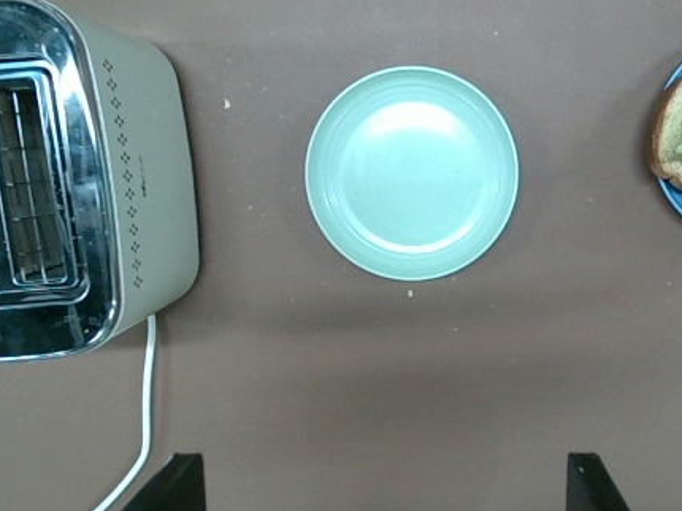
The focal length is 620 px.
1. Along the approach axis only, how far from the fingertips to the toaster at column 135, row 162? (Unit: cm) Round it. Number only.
30
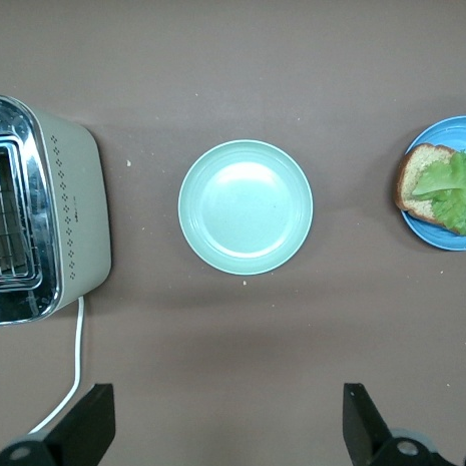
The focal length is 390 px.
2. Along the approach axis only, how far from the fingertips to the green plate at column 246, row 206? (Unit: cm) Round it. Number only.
43
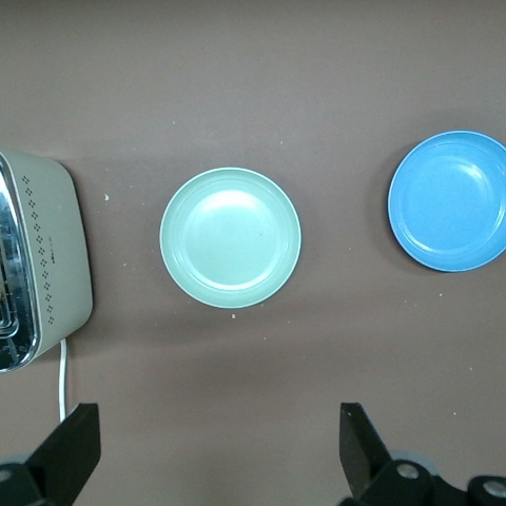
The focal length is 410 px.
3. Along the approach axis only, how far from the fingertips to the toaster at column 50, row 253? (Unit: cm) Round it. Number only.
31
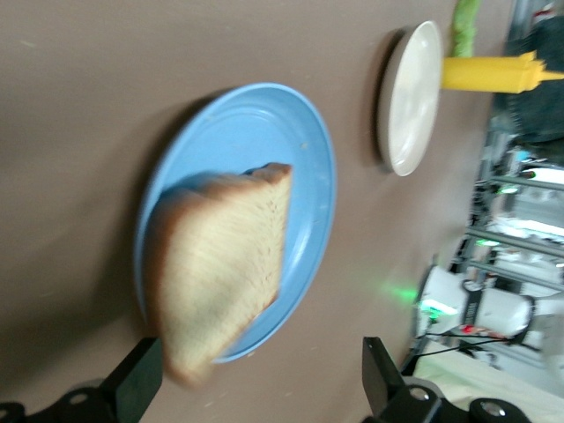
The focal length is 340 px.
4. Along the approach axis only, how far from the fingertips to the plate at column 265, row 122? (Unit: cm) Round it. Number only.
10
